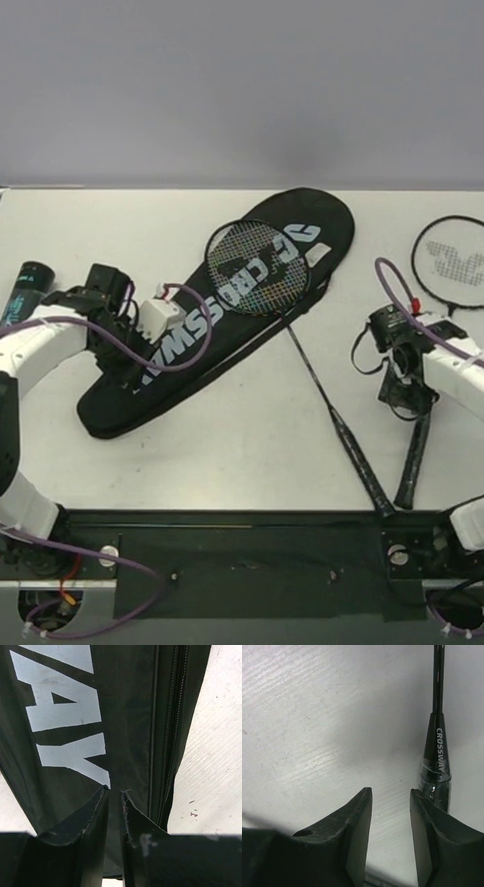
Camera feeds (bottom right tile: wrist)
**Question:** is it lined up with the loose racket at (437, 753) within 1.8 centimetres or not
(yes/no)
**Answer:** no

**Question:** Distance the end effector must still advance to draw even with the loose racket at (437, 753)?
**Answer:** 24 millimetres

